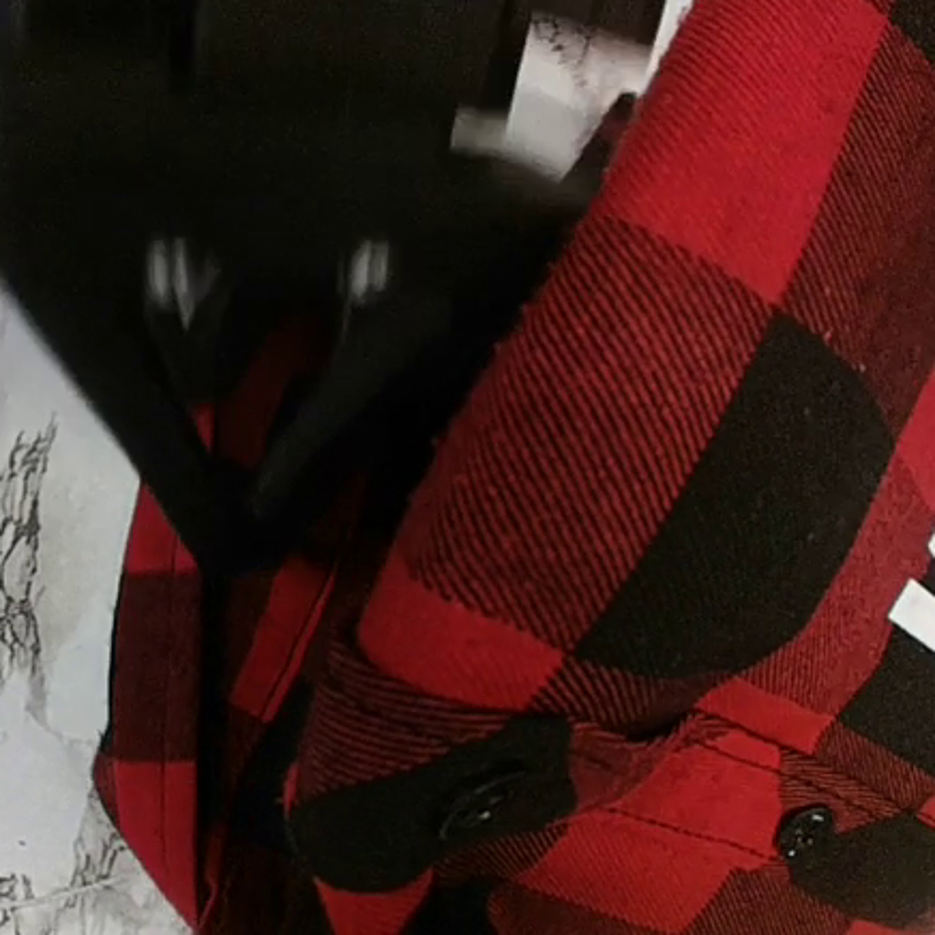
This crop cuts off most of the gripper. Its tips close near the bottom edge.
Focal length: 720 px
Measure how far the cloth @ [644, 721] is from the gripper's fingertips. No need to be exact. Roughly 2 inches.
